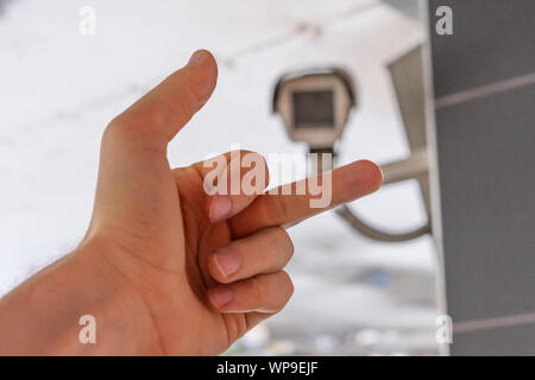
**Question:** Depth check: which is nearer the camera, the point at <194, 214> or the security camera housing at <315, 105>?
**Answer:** the point at <194, 214>

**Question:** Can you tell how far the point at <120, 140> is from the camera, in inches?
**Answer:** 39.5 in

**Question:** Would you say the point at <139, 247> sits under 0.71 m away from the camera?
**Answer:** nope

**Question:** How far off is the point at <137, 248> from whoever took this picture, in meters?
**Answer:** 0.986 m

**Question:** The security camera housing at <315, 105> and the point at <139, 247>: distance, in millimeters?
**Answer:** 723 mm

